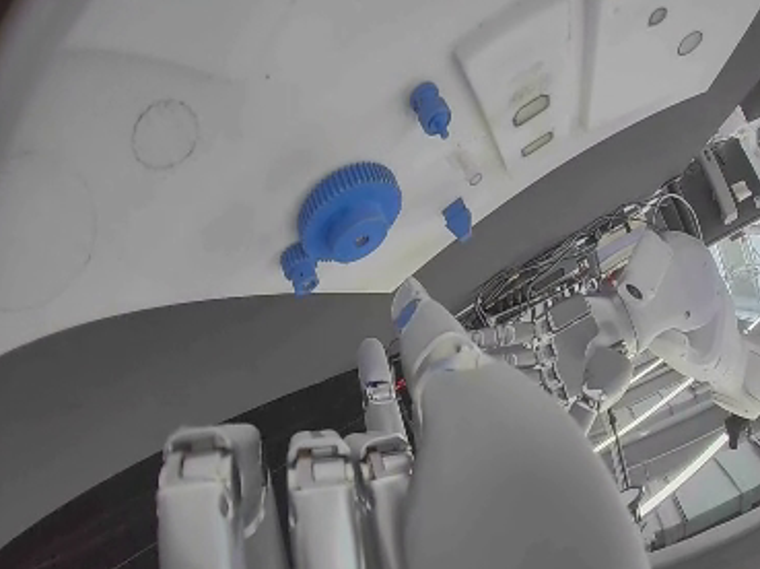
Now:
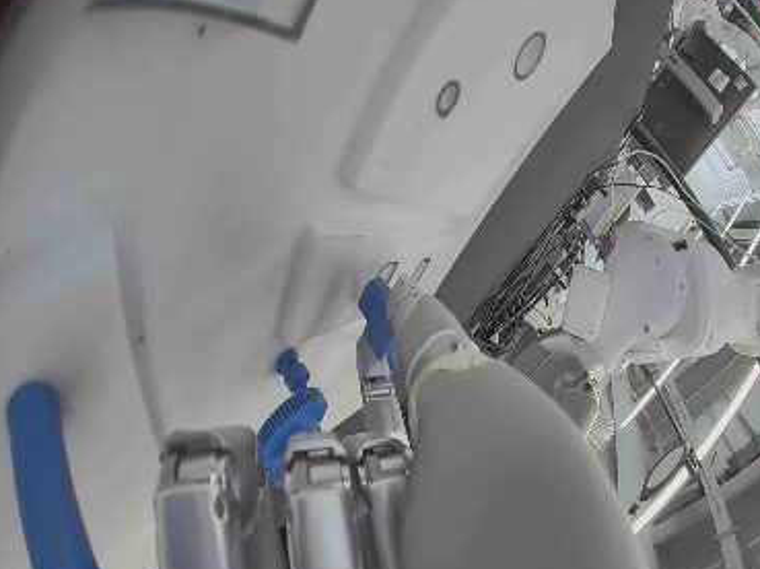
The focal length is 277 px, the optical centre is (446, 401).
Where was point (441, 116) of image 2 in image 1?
[647, 25]
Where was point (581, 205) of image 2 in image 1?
[607, 229]
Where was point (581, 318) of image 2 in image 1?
[645, 273]
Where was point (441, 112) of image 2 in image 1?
[649, 23]
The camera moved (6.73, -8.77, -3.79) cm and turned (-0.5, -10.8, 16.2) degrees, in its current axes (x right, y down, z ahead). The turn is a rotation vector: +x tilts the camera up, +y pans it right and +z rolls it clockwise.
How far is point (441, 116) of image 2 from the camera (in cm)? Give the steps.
Same point in image 1: (647, 25)
Lens distortion: too large to triangulate
Depth by eye ~ 8.6 cm
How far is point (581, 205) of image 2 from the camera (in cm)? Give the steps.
Same point in image 1: (607, 229)
Lens distortion: too large to triangulate
Depth by eye ~ 48.0 cm
